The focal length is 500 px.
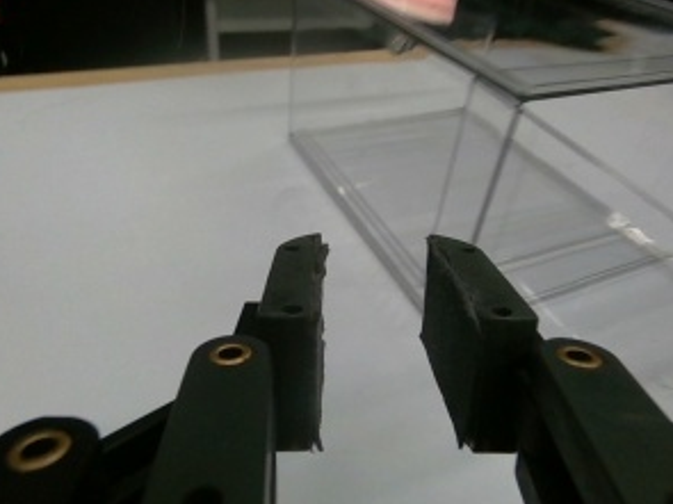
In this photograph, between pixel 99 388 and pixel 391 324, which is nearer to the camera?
pixel 99 388

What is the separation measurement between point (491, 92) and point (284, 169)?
0.520 feet

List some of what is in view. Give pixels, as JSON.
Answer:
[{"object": "clear box", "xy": [553, 181]}]

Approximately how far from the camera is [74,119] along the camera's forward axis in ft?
1.05

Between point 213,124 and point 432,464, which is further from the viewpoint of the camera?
point 213,124

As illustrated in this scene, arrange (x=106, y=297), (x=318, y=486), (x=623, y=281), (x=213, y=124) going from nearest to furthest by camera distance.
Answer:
(x=318, y=486)
(x=106, y=297)
(x=623, y=281)
(x=213, y=124)

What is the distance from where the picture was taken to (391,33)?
211mm

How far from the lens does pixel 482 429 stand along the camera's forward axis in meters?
0.08

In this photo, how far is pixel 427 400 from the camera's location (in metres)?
0.19

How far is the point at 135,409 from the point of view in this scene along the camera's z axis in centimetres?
17.6

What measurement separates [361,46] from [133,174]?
5.75 inches

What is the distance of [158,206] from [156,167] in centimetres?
3.9

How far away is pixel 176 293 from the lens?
218 mm

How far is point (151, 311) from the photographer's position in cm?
20.9

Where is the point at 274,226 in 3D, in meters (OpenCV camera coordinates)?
(-0.032, -0.013, 0.257)

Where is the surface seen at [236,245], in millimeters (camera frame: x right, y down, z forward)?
(-50, -3, 245)

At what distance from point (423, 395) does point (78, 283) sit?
0.15 m

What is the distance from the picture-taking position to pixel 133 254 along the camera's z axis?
0.764 ft
